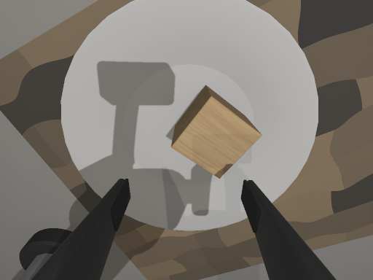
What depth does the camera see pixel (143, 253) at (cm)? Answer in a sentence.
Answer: Seen from the camera, pixel (143, 253) lies at a depth of 27.5 cm.
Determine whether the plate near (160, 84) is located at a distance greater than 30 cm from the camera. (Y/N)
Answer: N
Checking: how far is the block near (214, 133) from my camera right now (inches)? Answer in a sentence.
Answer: Measured from the camera, the block near (214, 133) is 5.5 in away.
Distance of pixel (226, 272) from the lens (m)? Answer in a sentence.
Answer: From the lens, pixel (226, 272) is about 0.291 m away.
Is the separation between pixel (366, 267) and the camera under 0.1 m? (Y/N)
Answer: N
